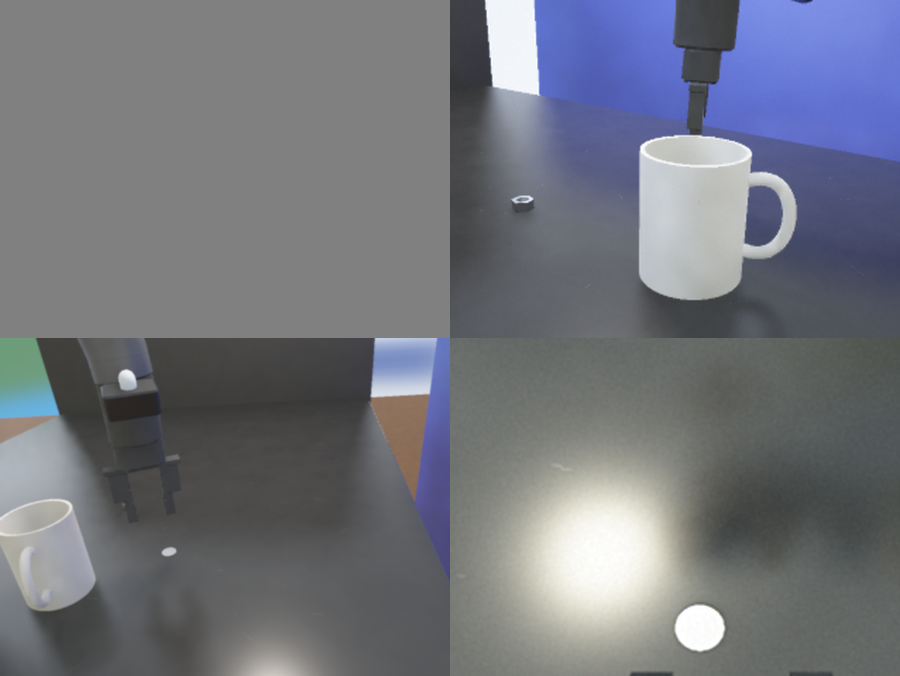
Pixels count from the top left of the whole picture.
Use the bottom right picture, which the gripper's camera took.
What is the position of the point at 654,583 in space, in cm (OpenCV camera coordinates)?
(-0.8, 3.1, 22.2)

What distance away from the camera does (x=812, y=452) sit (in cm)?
20.7

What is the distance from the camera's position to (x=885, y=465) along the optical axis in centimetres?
20.5

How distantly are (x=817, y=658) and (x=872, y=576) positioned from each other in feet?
0.138

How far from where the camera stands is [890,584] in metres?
0.214

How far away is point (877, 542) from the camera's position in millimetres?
211

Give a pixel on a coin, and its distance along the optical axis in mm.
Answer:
(700, 626), 222 mm

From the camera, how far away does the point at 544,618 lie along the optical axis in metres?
0.229

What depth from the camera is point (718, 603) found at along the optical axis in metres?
0.221

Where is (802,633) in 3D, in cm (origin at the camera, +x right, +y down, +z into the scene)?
(5.3, 5.3, 22.1)

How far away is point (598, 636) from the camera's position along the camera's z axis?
0.228 metres

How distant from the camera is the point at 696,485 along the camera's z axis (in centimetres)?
21.3

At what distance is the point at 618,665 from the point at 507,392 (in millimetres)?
117
